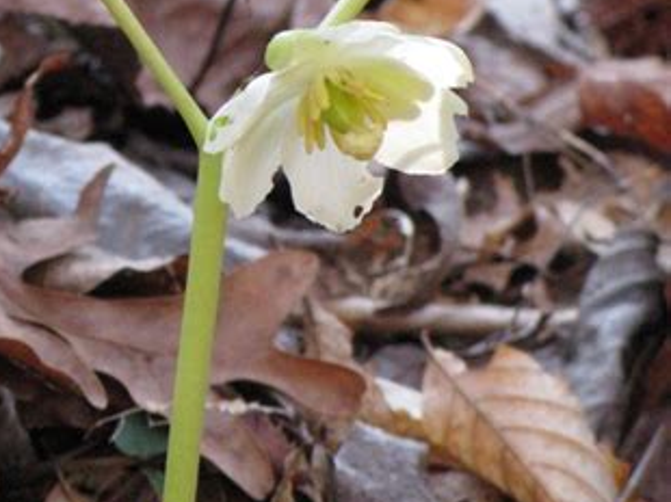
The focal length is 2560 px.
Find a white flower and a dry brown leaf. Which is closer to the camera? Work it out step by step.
White flower: pixel (340, 117), depth: about 47.7 cm
Dry brown leaf: pixel (150, 336), depth: about 59.8 cm
Compare the depths: 47.7 < 59.8
Closer: white flower
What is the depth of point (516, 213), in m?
0.745
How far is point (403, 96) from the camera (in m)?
0.480
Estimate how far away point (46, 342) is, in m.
0.583
